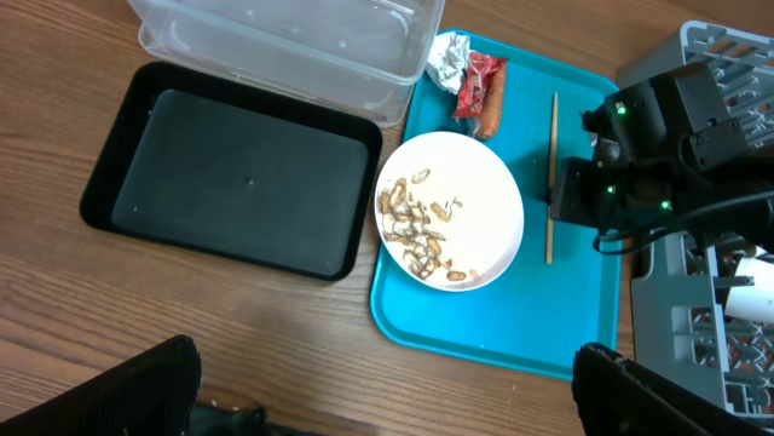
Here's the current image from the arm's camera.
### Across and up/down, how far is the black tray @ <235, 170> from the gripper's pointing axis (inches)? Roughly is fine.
7 left, 3 down

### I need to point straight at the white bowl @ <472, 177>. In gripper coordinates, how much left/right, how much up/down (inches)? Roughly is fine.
4 right, 4 down

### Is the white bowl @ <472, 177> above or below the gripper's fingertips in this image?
above

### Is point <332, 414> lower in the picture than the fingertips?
yes

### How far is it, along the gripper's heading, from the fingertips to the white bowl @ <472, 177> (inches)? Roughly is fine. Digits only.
15

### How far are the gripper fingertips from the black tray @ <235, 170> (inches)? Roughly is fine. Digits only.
16

